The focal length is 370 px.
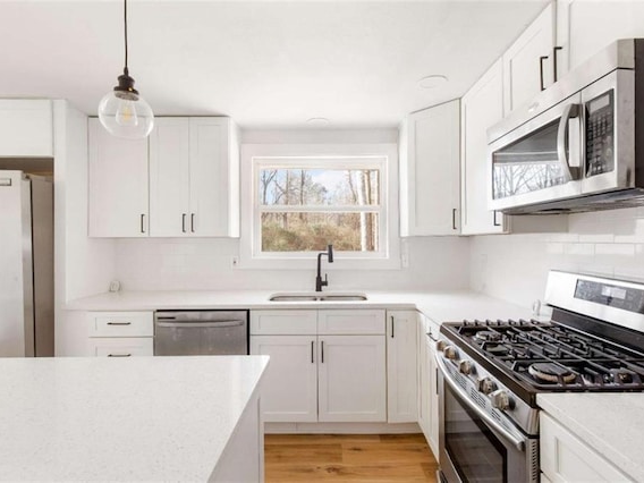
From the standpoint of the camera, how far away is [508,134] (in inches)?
60.7

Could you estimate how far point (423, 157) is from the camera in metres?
2.60

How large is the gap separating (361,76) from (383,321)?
153cm

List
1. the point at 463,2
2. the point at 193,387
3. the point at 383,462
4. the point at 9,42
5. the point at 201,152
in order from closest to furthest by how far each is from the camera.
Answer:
the point at 193,387 → the point at 463,2 → the point at 9,42 → the point at 383,462 → the point at 201,152

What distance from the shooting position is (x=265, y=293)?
295 cm

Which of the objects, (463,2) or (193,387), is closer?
(193,387)

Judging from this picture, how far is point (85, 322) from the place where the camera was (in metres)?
2.46

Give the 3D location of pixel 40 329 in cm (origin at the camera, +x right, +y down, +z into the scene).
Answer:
(-187, 58, 244)

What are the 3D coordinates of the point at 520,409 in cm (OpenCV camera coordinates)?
(56, 47, 103)

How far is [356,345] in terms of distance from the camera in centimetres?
244

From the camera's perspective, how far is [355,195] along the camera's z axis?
10.5 feet

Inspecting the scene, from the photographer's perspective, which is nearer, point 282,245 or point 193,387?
point 193,387

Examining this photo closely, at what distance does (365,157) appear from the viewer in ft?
10.3

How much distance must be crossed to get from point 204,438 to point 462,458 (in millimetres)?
1181

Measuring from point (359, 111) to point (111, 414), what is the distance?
2388 mm

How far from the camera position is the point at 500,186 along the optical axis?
1650 mm

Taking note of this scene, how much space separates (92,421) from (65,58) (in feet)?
6.35

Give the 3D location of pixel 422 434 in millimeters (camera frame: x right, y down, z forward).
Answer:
(685, 1319, 2490)

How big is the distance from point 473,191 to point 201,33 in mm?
1729

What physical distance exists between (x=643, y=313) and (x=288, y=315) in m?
1.80

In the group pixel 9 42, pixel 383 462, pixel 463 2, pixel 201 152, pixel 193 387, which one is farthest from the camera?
pixel 201 152

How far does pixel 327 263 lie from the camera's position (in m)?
3.09

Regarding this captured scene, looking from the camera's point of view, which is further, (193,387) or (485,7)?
(485,7)
